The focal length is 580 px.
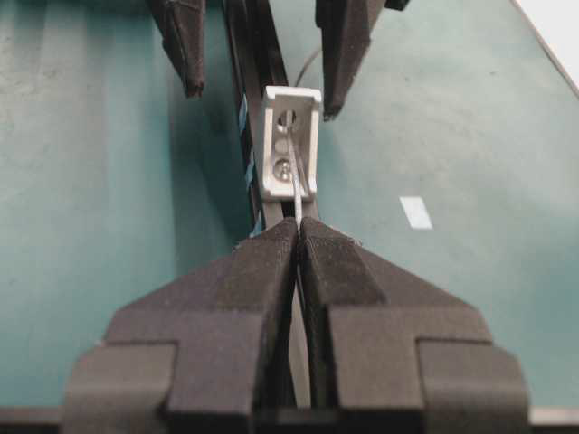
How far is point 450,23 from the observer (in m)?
0.36

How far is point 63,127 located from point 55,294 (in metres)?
0.08

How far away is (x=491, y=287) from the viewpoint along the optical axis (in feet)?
0.77

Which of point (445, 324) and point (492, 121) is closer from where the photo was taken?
point (445, 324)

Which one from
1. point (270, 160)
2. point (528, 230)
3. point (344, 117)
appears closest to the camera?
point (270, 160)

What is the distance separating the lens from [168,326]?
0.09m

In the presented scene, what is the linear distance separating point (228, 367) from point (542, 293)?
0.638 feet

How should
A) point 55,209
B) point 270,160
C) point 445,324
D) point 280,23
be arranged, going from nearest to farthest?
1. point 445,324
2. point 270,160
3. point 55,209
4. point 280,23

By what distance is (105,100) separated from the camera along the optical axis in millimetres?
262

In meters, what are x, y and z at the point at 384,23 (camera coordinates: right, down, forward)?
(0.064, -0.116, 0.350)

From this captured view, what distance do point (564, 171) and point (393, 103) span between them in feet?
0.30

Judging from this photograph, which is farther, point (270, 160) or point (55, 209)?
point (55, 209)

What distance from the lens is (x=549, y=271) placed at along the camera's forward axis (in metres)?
0.25

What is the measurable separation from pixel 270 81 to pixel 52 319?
126mm

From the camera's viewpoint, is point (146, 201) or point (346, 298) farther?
point (146, 201)

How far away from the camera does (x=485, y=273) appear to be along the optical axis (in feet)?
0.78

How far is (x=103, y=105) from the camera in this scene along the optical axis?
260mm

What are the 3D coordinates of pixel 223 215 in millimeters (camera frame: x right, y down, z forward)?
(-22, 1, 233)

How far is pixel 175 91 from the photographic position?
0.28 m

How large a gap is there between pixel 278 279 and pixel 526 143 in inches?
9.15

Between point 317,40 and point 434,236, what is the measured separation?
0.462 ft

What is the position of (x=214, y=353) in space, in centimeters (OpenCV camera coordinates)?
(-1.0, 2.1, 8.6)

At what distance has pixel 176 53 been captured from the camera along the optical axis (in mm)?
192
